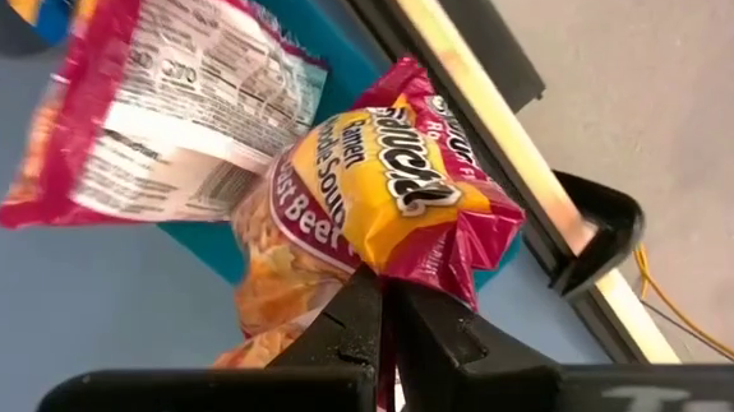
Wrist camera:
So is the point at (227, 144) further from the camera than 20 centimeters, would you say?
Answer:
no
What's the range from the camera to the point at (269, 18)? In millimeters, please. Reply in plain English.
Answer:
The estimated depth of the point at (269, 18) from the camera is 181 millimeters.
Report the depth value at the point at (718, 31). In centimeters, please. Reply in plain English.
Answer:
In this image, the depth of the point at (718, 31) is roughly 110.5 centimeters.
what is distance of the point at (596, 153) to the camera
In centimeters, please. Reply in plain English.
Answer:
Looking through the camera, the point at (596, 153) is about 113.6 centimeters away.
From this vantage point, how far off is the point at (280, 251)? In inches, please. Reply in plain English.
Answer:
The camera sees the point at (280, 251) at a depth of 4.7 inches.
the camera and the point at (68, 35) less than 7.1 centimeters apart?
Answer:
no
